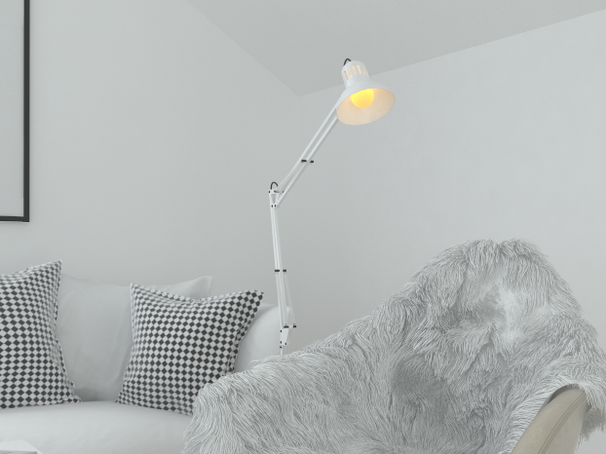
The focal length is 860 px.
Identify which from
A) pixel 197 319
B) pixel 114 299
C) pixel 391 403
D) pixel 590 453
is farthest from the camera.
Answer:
pixel 114 299

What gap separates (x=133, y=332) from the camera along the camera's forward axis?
273 centimetres

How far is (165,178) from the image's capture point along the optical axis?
351 centimetres

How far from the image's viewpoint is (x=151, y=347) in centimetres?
264

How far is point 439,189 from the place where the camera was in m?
3.01

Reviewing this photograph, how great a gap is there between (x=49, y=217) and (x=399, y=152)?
132cm

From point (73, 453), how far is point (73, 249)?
3.95 feet

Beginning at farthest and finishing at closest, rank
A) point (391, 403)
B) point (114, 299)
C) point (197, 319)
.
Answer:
point (114, 299) → point (197, 319) → point (391, 403)

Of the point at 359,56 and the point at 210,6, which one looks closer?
the point at 359,56

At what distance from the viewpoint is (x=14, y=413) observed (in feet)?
8.11

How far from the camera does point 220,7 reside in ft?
11.5

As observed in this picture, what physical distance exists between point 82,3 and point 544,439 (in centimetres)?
262

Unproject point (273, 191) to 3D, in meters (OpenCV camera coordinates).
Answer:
(-0.08, -0.09, 2.32)

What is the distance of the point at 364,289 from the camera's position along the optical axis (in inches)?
133

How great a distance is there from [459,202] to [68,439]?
1.46 metres

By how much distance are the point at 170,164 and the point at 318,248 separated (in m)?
0.70

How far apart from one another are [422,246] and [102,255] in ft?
4.04

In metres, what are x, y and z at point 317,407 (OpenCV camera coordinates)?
(0.03, 0.39, 1.84)

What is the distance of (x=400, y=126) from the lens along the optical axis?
3212 mm

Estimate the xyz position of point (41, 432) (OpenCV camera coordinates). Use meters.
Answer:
(-0.69, 0.54, 2.31)

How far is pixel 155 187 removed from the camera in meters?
3.49

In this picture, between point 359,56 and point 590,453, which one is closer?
point 590,453
